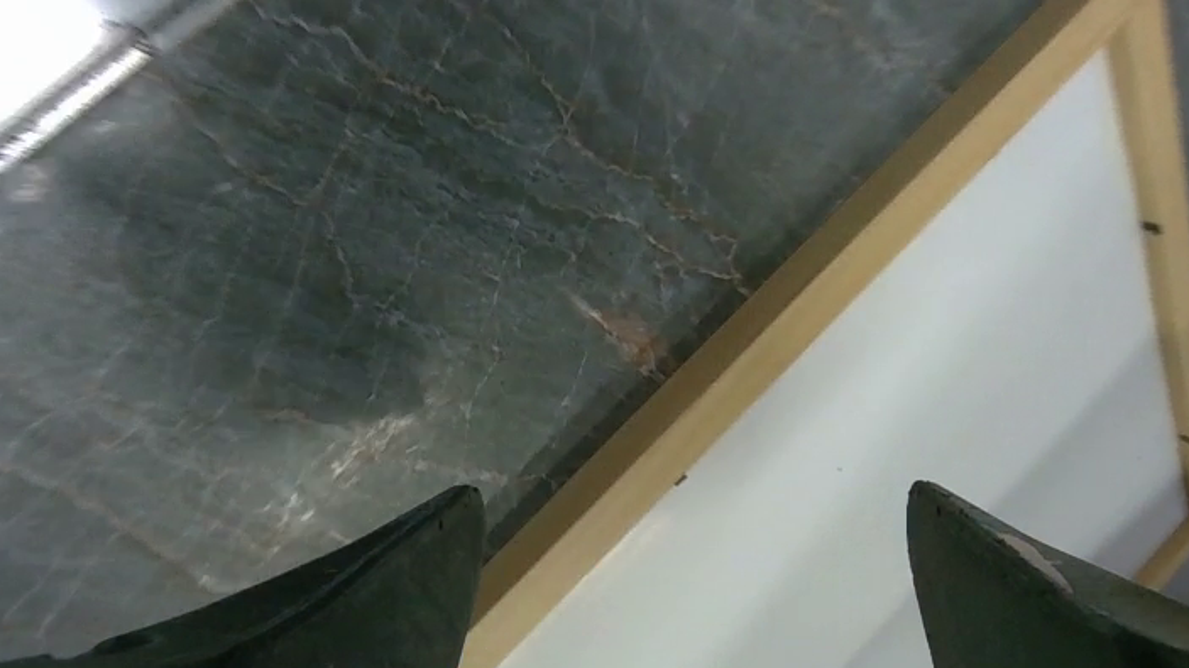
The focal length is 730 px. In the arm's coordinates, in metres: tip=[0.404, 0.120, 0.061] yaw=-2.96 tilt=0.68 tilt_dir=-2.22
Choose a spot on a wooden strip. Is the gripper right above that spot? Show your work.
Wooden strip: pixel (613, 491)
Where the gripper would land: (589, 404)
Offset right in the picture ≈ 0.001 m
Offset up in the picture ≈ -0.023 m
Picture right, in the arm's axes = (cos(yaw), sin(yaw)) = (cos(-2.96), sin(-2.96)) = (-0.984, -0.181)
Picture up, in the arm's axes = (-sin(yaw), cos(yaw)) = (0.181, -0.984)
Move = offset right × picture right + offset up × picture up = 0.001 × (-0.984, -0.181) + (-0.023) × (0.181, -0.984) = (-0.005, 0.022) m
Goal = tip + move = (0.404, 0.120) + (-0.005, 0.022) = (0.399, 0.142) m
Distance to move = √((-0.005)² + 0.022²) = 0.023 m
Lined up (within 0.02 m)? 0.023 ≥ 0.02, so no
